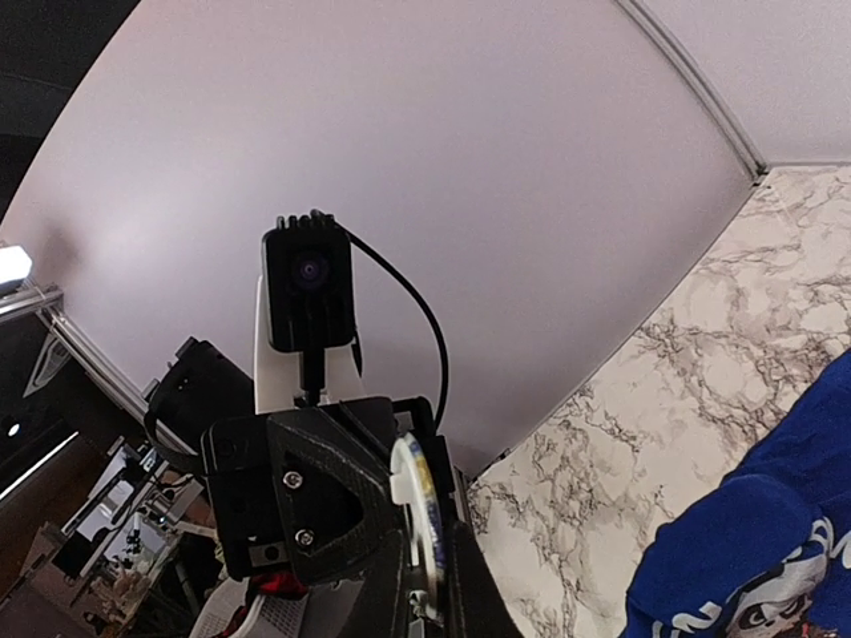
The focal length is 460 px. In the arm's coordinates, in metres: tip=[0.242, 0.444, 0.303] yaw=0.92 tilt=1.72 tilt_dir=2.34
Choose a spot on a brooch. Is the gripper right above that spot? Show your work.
Brooch: at (415, 511)
Going straight down, the gripper lands: below the picture
Offset right in the picture ≈ 0.011 m
Offset up in the picture ≈ -0.006 m (measured parallel to the ground, though from here the point appears above the landing spot)
Picture right, in the arm's axes = (cos(yaw), sin(yaw)) = (cos(0.92), sin(0.92)) = (0.606, 0.796)
Picture up, in the arm's axes = (-sin(yaw), cos(yaw)) = (-0.796, 0.606)
Move = offset right × picture right + offset up × picture up = 0.011 × (0.606, 0.796) + (-0.006) × (-0.796, 0.606) = (0.011, 0.005) m
Target = tip + move = (0.242, 0.444) + (0.011, 0.005) = (0.253, 0.449) m
Length of the move = √(0.011² + 0.005²) = 0.012 m
Lined up (within 0.02 m)? 0.012 < 0.02, so yes
